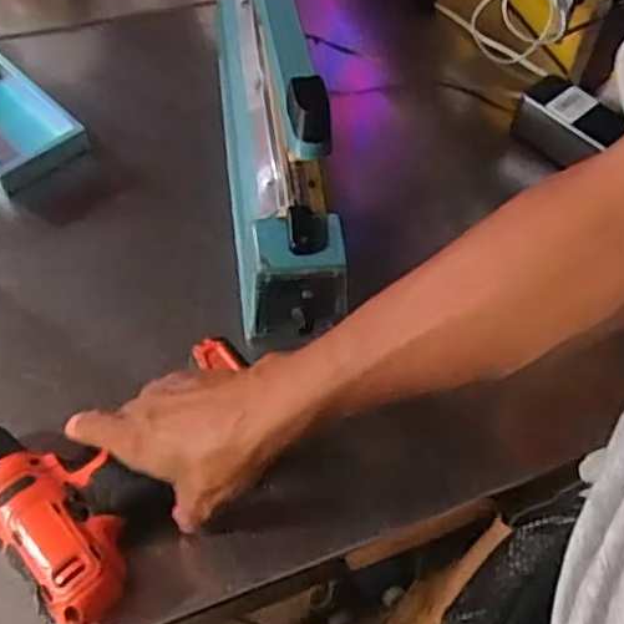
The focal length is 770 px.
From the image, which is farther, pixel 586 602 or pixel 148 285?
pixel 148 285

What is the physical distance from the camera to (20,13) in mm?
860

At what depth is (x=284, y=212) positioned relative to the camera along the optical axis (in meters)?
0.57

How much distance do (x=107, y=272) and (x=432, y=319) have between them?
35.5cm

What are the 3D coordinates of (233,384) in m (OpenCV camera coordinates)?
(-0.045, 0.041, 0.445)

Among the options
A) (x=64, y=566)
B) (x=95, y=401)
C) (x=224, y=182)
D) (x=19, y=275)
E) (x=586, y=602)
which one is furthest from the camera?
(x=224, y=182)

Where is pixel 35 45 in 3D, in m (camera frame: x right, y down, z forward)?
(-0.305, -0.294, 0.832)

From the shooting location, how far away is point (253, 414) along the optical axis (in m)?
0.42

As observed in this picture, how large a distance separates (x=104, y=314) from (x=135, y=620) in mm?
237

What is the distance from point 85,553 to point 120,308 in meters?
0.22

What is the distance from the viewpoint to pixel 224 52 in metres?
0.74

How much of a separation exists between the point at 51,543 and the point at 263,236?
9.52 inches

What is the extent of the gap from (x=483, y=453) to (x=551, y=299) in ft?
0.73

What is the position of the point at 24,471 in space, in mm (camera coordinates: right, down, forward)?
(-183, 100, 502)

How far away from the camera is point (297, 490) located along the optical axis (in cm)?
53.9

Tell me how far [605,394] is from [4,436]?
416 millimetres

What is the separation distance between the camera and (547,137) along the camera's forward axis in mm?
717

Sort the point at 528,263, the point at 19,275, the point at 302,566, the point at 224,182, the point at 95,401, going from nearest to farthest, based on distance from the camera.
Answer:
the point at 528,263, the point at 302,566, the point at 95,401, the point at 19,275, the point at 224,182

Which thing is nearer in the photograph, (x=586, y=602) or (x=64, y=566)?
(x=586, y=602)

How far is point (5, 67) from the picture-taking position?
74.7 centimetres

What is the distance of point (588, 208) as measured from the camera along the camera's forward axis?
0.34 m

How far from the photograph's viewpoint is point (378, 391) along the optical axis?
0.40 m

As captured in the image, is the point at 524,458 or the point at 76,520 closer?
the point at 76,520
